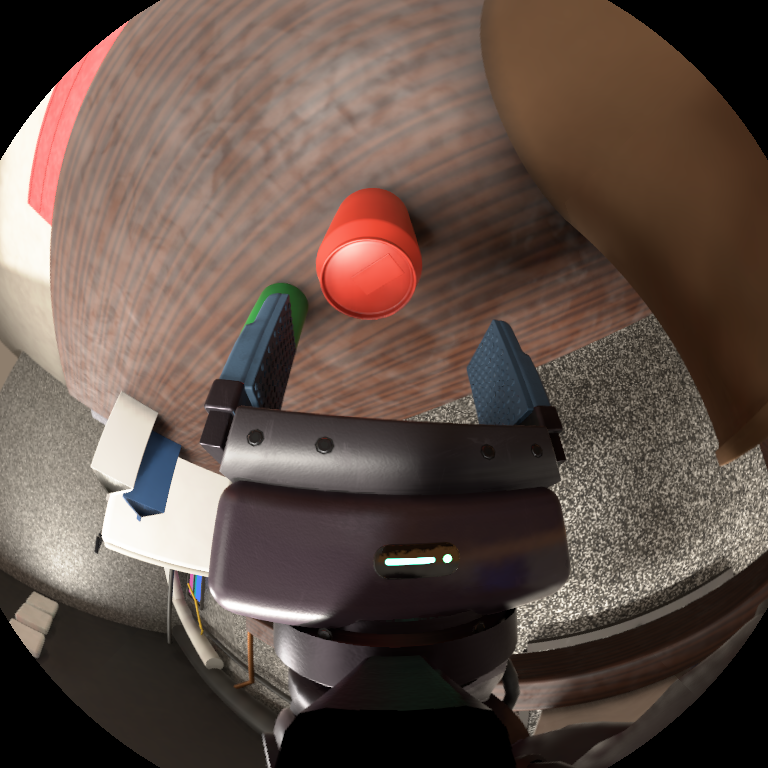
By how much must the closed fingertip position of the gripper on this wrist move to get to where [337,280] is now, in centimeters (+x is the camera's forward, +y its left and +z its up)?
(0.3, 2.7, 3.0)

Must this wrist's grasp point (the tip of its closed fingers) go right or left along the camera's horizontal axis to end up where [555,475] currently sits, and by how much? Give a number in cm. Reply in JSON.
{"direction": "right", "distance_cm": 4.8}

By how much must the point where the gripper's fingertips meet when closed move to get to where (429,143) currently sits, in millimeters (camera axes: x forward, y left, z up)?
(16, -32, 160)

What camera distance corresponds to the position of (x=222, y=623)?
5.292ft

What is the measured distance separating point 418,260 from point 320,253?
52mm

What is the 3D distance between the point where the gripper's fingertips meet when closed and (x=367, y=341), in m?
0.195

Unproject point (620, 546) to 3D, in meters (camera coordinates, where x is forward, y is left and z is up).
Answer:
(0.606, -0.916, -0.629)

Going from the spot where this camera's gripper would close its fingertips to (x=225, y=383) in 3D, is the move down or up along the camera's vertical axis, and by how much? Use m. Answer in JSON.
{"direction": "down", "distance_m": 0.024}

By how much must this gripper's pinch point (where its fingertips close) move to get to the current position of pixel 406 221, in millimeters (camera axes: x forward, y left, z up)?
(10, -11, 72)

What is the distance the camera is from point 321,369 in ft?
1.187

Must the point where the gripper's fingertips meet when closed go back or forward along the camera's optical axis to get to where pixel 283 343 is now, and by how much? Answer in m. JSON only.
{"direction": "back", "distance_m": 0.021}

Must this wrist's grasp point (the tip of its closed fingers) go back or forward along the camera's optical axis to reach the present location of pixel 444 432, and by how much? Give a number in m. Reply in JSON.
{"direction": "back", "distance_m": 0.059}

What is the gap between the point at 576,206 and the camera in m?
0.114

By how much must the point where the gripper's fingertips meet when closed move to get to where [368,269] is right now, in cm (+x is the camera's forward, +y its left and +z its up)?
(-0.3, 1.1, 3.3)

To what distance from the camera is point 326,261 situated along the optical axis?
11.9cm

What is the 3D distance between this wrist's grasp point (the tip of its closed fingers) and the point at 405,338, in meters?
0.193

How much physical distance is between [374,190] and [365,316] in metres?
0.104

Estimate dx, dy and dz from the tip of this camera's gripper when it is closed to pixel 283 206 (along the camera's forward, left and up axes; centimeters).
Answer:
(5.6, 9.0, 12.9)

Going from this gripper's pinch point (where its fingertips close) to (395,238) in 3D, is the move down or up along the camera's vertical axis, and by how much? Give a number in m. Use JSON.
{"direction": "up", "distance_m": 0.046}

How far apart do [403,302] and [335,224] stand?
0.059 meters
